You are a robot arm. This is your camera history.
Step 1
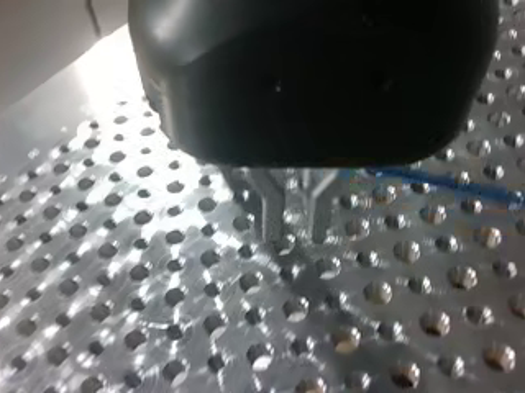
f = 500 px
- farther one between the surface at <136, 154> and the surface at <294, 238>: surface at <136, 154>
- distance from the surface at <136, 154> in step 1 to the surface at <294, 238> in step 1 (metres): 0.095
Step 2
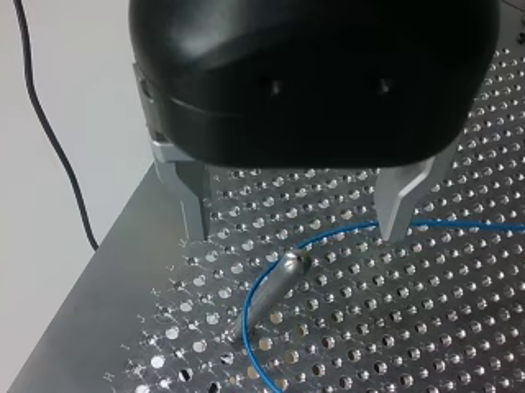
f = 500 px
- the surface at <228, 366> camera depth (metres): 0.327
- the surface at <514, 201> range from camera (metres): 0.431
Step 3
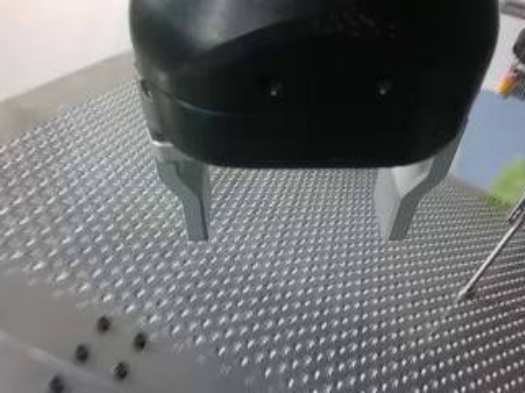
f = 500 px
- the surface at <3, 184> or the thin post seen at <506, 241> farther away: thin post seen at <506, 241>
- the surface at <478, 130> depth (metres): 1.258
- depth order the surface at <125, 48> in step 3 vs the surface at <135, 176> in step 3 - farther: surface at <125, 48> in step 3
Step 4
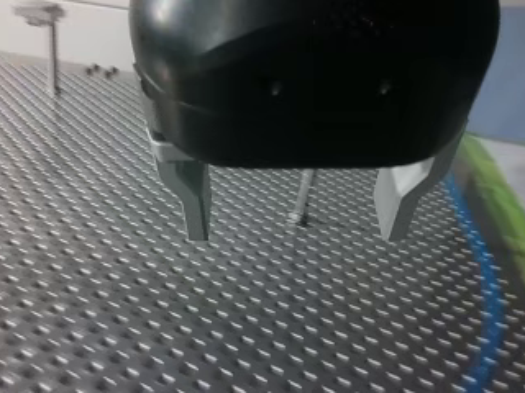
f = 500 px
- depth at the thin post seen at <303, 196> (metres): 0.444
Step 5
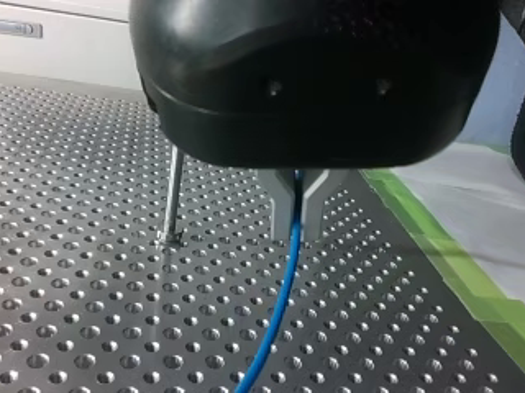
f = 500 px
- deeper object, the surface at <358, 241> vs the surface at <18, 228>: surface at <358, 241>
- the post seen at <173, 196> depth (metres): 0.325
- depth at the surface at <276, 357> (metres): 0.251
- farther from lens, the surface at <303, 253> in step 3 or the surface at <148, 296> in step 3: surface at <303, 253> in step 3
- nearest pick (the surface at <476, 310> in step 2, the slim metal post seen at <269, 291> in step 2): slim metal post seen at <269, 291> in step 2
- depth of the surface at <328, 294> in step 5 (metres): 0.317
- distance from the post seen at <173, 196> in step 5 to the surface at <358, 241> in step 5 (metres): 0.152
